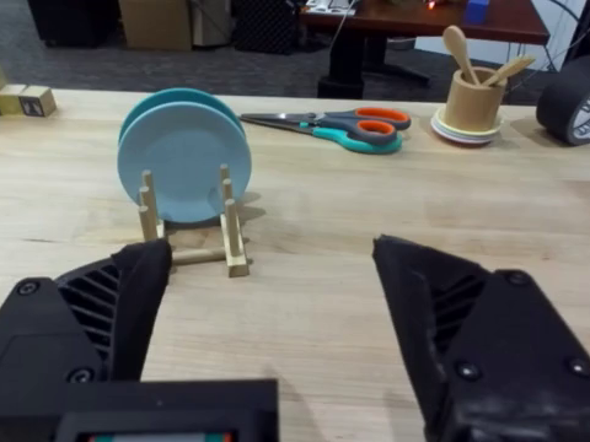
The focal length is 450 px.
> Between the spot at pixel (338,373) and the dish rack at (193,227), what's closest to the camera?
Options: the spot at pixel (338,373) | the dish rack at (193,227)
the spot at pixel (338,373)
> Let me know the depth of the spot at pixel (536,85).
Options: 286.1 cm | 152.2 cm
286.1 cm
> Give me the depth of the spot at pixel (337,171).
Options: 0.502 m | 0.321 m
0.502 m
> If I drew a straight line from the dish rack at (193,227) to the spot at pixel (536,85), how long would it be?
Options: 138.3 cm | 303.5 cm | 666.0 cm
303.5 cm
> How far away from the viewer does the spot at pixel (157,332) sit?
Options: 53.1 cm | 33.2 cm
33.2 cm
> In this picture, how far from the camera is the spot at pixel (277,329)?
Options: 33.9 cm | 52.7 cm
33.9 cm
